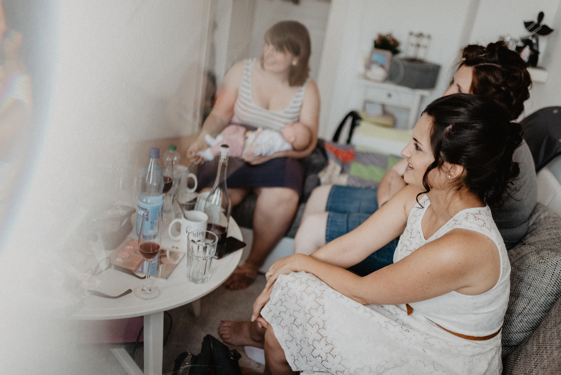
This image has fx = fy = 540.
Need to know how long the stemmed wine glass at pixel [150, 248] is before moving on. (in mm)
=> 216 mm.
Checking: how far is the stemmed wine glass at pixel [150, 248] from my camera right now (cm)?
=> 127.2 cm.
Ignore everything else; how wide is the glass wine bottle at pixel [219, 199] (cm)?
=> 6.6 cm.
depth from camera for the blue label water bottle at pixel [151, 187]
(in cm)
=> 143.3 cm.
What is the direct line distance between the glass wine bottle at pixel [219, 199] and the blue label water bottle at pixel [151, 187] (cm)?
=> 22.9 cm.
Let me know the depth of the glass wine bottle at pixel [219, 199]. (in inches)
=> 62.7 in.
